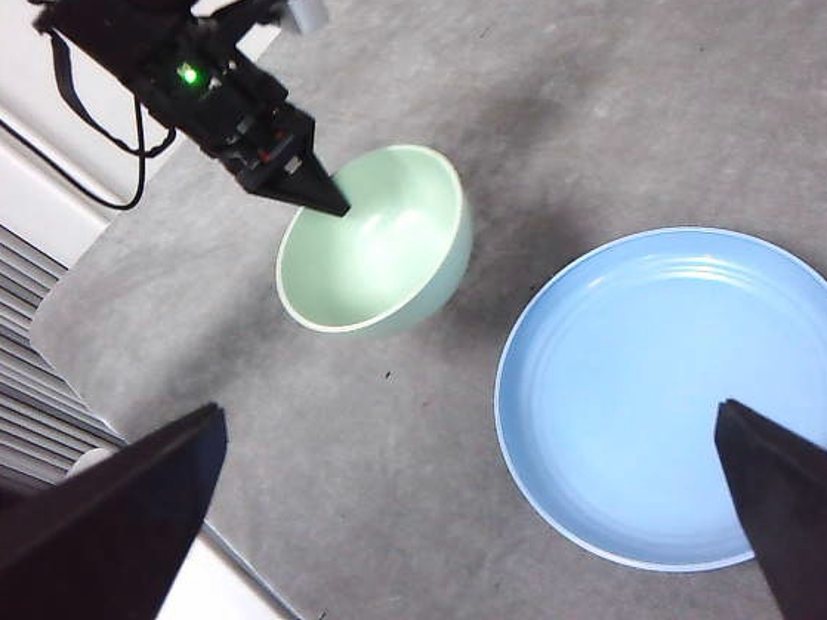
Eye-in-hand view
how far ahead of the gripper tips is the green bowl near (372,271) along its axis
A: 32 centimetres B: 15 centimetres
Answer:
A
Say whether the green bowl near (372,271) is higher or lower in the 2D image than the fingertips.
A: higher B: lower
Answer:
A
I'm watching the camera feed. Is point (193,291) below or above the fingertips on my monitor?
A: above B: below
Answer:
A
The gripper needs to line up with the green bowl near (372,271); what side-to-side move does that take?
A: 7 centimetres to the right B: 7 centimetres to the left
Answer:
B
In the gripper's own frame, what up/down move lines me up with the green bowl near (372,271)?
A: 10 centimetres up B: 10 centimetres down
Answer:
B
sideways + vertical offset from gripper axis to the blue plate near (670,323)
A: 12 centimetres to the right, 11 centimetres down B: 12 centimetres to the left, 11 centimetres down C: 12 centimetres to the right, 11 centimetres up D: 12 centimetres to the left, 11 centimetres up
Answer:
A
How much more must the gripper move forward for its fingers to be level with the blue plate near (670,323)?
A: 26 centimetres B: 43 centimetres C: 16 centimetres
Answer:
A
